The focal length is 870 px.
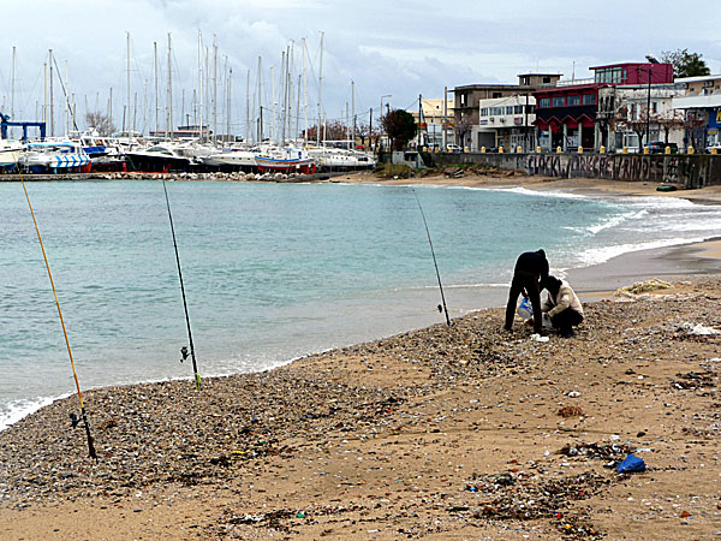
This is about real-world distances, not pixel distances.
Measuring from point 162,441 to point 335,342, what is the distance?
20.5ft

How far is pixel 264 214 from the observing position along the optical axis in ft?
179

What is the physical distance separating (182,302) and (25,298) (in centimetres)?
399

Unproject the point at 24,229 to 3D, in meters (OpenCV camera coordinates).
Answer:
(-17.08, -2.11, 44.06)

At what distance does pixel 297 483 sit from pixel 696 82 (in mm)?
80045

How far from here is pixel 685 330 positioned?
11.2 m

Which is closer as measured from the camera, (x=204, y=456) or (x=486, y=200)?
(x=204, y=456)

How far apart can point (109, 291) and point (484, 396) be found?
14836 millimetres

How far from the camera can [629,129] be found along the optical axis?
79438mm

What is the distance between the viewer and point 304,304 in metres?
18.9

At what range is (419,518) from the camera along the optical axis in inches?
227

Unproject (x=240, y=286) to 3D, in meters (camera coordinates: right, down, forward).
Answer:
(-3.10, 0.42, 22.44)

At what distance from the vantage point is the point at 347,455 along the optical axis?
7.55 m

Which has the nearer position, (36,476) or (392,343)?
(36,476)

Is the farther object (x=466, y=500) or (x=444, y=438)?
(x=444, y=438)

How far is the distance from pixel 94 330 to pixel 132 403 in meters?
7.08

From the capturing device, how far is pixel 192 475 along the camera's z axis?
24.1ft

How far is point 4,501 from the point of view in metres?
7.03

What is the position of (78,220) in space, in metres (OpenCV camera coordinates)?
(-16.08, -2.85, 49.44)

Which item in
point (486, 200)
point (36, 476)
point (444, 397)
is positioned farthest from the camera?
point (486, 200)

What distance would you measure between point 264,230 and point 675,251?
22.4 meters

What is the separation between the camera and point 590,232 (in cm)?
3447

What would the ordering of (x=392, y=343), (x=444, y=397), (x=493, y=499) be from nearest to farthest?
(x=493, y=499), (x=444, y=397), (x=392, y=343)
